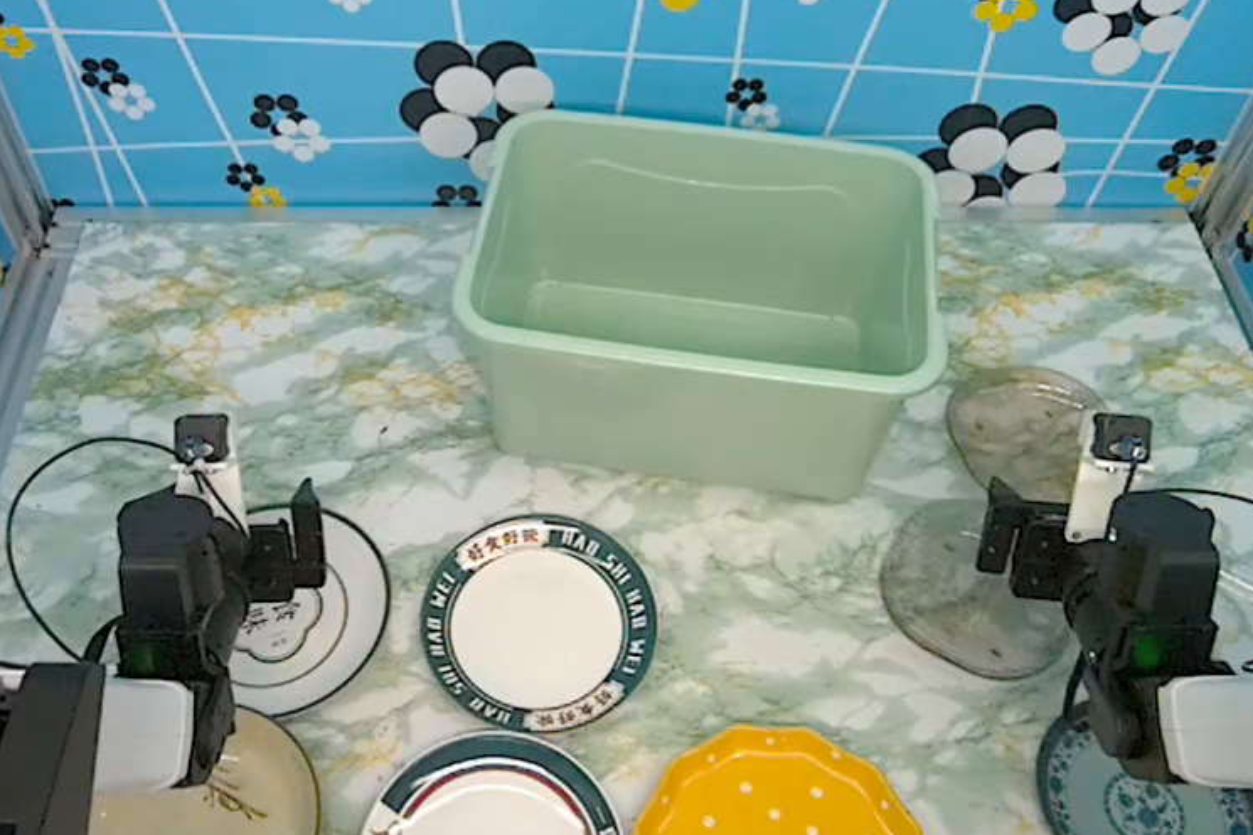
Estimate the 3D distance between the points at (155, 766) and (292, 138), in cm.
69.0
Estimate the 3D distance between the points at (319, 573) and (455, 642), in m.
0.12
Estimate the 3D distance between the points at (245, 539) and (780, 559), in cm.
41.8
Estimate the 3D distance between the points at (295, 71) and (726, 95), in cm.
40.4
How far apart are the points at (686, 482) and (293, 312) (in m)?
0.40
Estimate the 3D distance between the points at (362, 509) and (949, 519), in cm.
47.5
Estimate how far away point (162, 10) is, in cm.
108.9
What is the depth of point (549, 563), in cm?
98.2
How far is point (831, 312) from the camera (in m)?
1.14
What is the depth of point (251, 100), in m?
1.17
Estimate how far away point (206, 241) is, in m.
1.21
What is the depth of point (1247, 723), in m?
0.62
